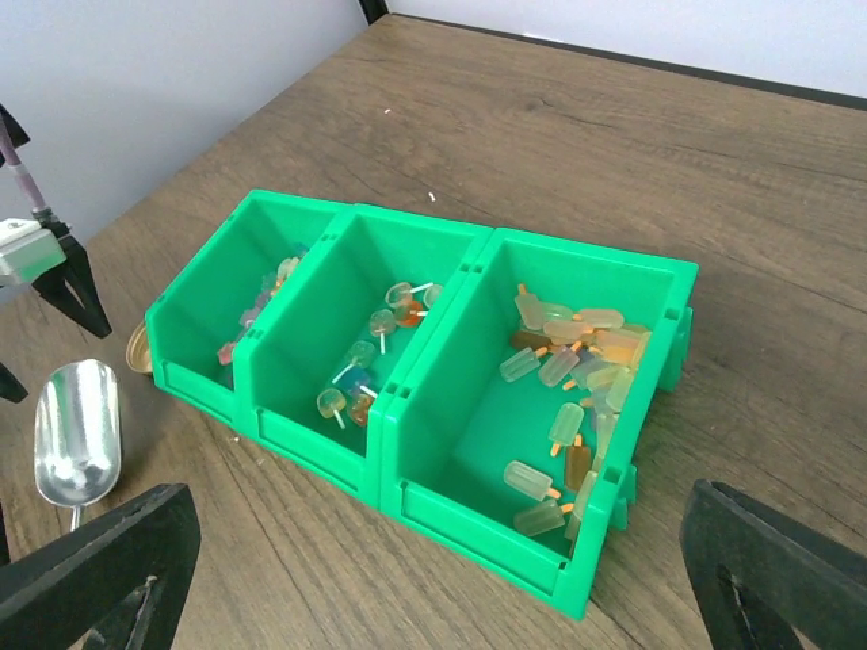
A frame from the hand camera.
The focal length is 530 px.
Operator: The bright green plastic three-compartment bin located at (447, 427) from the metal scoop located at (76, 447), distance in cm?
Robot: ~32.2 cm
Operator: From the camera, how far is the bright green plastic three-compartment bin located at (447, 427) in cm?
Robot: ~32.5 cm
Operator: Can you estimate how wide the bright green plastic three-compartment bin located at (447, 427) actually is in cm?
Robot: ~18.3 cm
